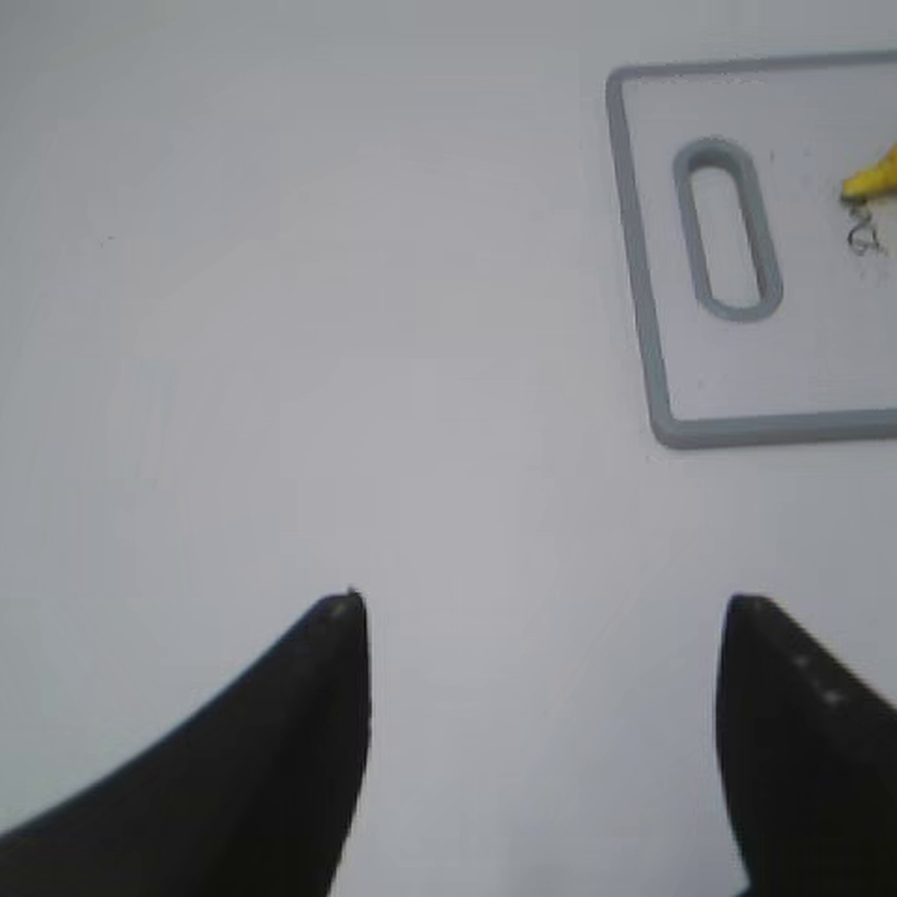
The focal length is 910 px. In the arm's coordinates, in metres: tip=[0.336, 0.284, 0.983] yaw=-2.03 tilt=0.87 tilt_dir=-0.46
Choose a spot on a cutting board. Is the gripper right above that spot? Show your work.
Cutting board: pixel (845, 344)
Where the gripper would land: (527, 838)
Error right in the image: about 0.139 m
Error up in the image: about 0.199 m
Image right, in the arm's axes = (cos(yaw), sin(yaw)) = (cos(-2.03), sin(-2.03)) = (-0.443, -0.896)
Image up, in the arm's axes = (-sin(yaw), cos(yaw)) = (0.896, -0.443)
Move = error right * image right + error up * image up = 0.139 * (-0.443, -0.896) + 0.199 * (0.896, -0.443) = (0.117, -0.213) m
New position = tip + move = (0.336, 0.284) + (0.117, -0.213) = (0.453, 0.071) m
Distance to move = sqrt(0.117^2 + (-0.213)^2) = 0.243 m
Lined up (within 0.02 m)? 0.243 >= 0.02, so no
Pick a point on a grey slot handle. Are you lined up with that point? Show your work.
Grey slot handle: pixel (703, 154)
Where the gripper would land: (527, 838)
Error right in the image: about 0.087 m
Error up in the image: about 0.316 m
Image right, in the arm's axes = (cos(yaw), sin(yaw)) = (cos(-2.03), sin(-2.03)) = (-0.443, -0.896)
Image up, in the arm's axes = (-sin(yaw), cos(yaw)) = (0.896, -0.443)
Move = error right * image right + error up * image up = 0.087 * (-0.443, -0.896) + 0.316 * (0.896, -0.443) = (0.245, -0.218) m
New position = tip + move = (0.336, 0.284) + (0.245, -0.218) = (0.581, 0.066) m
Distance to move = sqrt(0.245^2 + (-0.218)^2) = 0.328 m
Lined up (within 0.02 m)? 0.328 >= 0.02, so no
